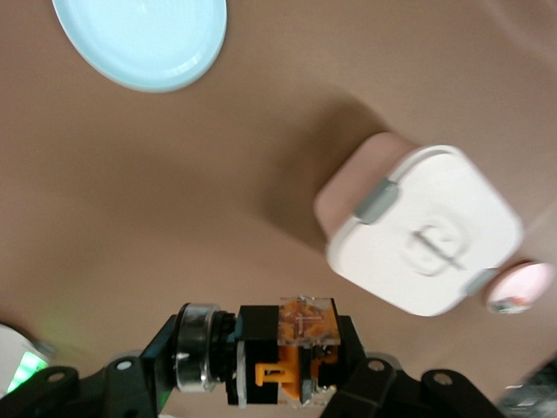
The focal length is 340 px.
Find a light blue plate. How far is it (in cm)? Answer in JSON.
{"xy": [151, 45], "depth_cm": 41.4}
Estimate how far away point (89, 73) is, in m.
0.416
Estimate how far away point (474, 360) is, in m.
1.152
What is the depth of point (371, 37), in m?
0.486
